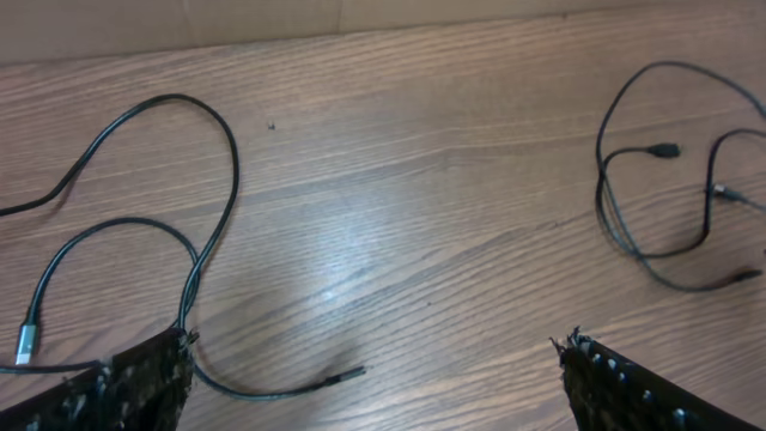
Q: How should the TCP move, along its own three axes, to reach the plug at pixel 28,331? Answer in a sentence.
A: It's 283 mm to the left, 145 mm down and 163 mm forward.
